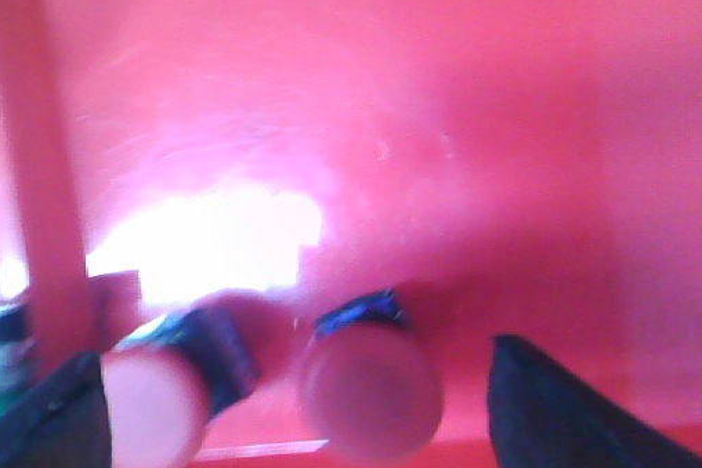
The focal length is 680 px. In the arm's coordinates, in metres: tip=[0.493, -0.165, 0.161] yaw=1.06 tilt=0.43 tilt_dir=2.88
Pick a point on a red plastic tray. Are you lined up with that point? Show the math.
Red plastic tray: at (463, 102)
Spot straight below the gripper: (333, 346)
Error right in the image ≈ 0.044 m
Error up in the image ≈ 0.077 m
Image right, in the arm's axes = (cos(yaw), sin(yaw)) = (cos(1.06), sin(1.06)) = (0.489, 0.872)
Image up, in the arm's axes = (-sin(yaw), cos(yaw)) = (-0.872, 0.489)
Move = error right * image right + error up * image up = 0.044 * (0.489, 0.872) + 0.077 * (-0.872, 0.489) = (-0.046, 0.076) m
New position = tip + move = (0.493, -0.165) + (-0.046, 0.076) = (0.447, -0.089) m
Distance to move = sqrt((-0.046)^2 + 0.076^2) = 0.089 m
Lined up (within 0.02 m)? 0.089 >= 0.02, so no
